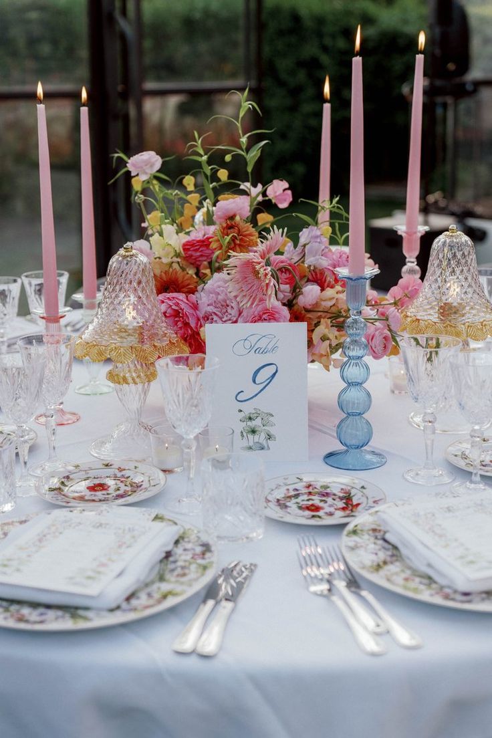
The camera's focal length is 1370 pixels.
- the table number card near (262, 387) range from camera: 1.631 m
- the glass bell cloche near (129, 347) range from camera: 1.662 m
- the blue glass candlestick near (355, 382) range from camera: 1.637 m
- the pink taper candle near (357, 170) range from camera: 1.571 m
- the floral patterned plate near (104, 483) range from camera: 1.559 m
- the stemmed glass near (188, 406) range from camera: 1.468 m
